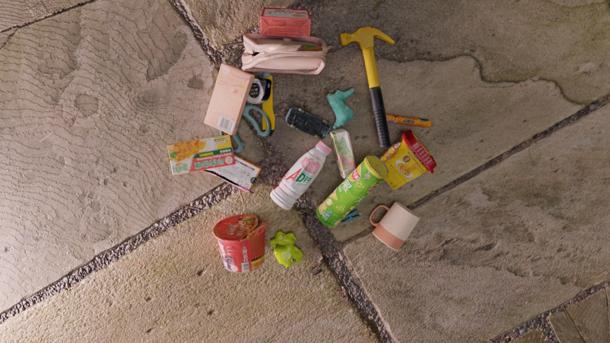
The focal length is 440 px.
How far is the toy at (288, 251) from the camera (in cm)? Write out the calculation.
Edge pixels: (278, 231), (292, 265)
True size ≈ 10.0 cm
Apparent size = √((292 - 278)² + (265 - 231)²) = 37 px
Depth = focal length · true size / apparent size = 440 · 10.0 / 37 = 118.9 cm
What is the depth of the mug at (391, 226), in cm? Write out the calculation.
Edge pixels: (372, 210), (408, 236)
True size ≈ 11.9 cm
Apparent size = √((408 - 372)² + (236 - 210)²) = 44 px
Depth = focal length · true size / apparent size = 440 · 11.9 / 44 = 119.0 cm
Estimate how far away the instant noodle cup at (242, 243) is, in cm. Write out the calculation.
Edge pixels: (239, 214), (239, 272)
True size ≈ 15.2 cm
Apparent size = 272 - 214 = 58 px
Depth = focal length · true size / apparent size = 440 · 15.2 / 58 = 115.3 cm
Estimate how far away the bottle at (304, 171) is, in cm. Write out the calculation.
Edge pixels: (326, 144), (277, 204)
True size ≈ 20.1 cm
Apparent size = √((326 - 277)² + (204 - 144)²) = 77 px
Depth = focal length · true size / apparent size = 440 · 20.1 / 77 = 114.9 cm
